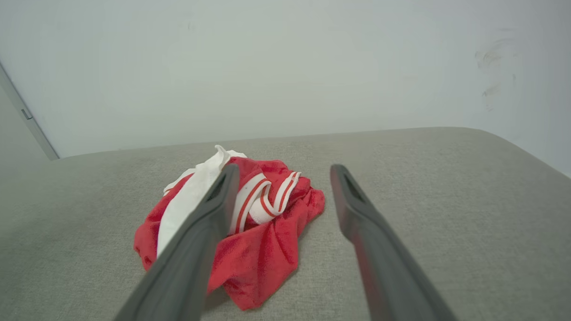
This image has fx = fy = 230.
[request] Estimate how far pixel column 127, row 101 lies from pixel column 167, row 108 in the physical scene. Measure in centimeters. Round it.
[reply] Roughly 13 centimeters.
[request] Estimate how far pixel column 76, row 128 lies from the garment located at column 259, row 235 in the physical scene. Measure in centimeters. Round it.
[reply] Roughly 89 centimeters.
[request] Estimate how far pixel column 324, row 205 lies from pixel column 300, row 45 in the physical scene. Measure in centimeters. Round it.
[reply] Roughly 45 centimeters.
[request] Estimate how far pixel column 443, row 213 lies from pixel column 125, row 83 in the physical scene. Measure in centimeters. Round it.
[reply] Roughly 81 centimeters.
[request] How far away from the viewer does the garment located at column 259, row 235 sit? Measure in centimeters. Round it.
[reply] The garment located at column 259, row 235 sits about 21 centimeters away.
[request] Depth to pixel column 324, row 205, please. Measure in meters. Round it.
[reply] It's 0.28 meters away.
